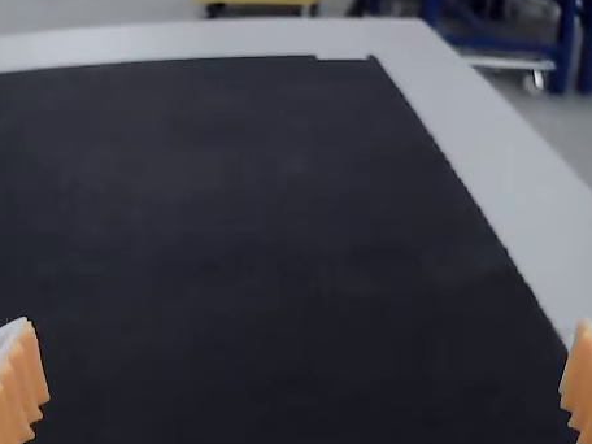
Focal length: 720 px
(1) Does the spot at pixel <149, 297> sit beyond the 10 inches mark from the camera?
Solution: yes
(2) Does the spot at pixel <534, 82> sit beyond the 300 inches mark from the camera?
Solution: no
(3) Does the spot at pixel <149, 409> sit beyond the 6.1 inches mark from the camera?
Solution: yes
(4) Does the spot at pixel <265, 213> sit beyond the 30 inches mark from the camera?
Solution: no
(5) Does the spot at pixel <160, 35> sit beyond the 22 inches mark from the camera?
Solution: yes
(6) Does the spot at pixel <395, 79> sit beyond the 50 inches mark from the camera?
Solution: no
